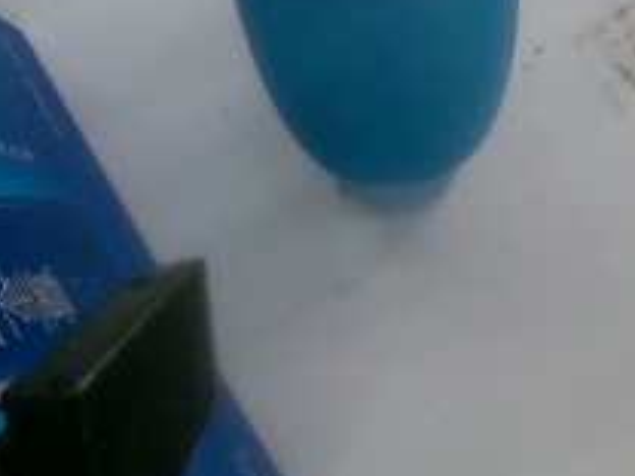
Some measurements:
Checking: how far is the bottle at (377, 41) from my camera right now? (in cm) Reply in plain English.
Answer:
In this image, the depth of the bottle at (377, 41) is roughly 10.7 centimetres.
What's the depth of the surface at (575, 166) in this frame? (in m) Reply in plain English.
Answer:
The z-distance from the camera to the surface at (575, 166) is 0.266 metres.
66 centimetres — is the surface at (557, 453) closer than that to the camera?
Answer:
yes
